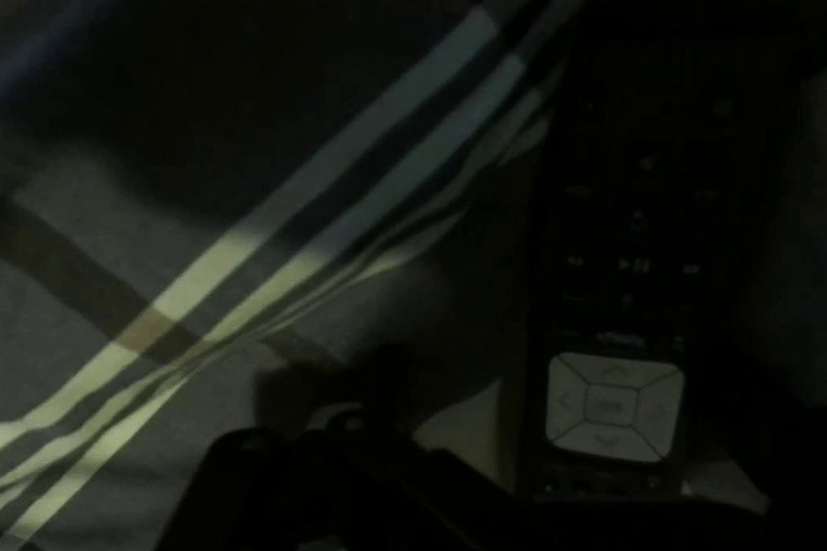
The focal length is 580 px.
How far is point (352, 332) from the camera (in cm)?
13.5
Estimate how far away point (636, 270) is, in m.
0.129
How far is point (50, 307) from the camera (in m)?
0.091
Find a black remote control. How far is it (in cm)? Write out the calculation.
Location: (675, 104)
Opposite edges: (534, 229), (737, 282)
Size in pixels = sqrt((737 - 534)^2 + (282 - 229)^2) = 210 px
Physical size ≈ 4.6 cm
Depth = focal length * physical size / size in pixels = 580 * 4.6 / 210 = 12.7 cm
